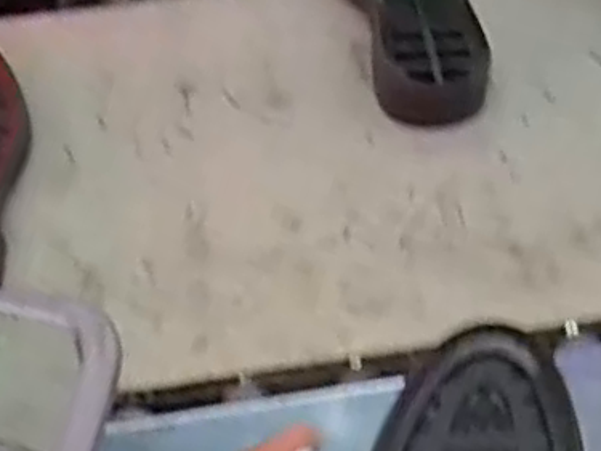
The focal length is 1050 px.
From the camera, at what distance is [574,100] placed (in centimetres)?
65.7

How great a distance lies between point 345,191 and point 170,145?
12.0 cm

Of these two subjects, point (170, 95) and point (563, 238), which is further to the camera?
point (170, 95)

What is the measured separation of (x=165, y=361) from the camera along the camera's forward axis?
1.819 ft

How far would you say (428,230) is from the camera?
1.971ft

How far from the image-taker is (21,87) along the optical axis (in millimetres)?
702

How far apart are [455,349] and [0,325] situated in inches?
7.96

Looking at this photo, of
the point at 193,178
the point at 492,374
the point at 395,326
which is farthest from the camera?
the point at 193,178

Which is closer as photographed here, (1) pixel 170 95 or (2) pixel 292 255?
(2) pixel 292 255

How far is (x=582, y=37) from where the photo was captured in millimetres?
693

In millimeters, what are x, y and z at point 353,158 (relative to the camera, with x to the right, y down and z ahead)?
(33, -41, 643)

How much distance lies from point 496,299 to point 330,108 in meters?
0.18

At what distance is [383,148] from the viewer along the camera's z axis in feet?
2.12

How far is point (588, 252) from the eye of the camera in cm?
57.7

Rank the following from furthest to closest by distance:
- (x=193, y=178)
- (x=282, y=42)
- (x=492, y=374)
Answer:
(x=282, y=42), (x=193, y=178), (x=492, y=374)

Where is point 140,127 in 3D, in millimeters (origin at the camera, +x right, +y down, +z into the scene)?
(-101, -62, 677)

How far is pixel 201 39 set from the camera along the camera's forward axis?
74.0cm

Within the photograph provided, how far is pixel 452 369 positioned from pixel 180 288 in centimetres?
17.4

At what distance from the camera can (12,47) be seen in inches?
28.81

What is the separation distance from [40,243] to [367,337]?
198 mm

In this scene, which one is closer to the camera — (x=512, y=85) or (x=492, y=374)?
(x=492, y=374)

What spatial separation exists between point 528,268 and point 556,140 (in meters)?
0.10

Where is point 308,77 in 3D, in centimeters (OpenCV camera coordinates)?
(0.6, -9.7, 69.8)
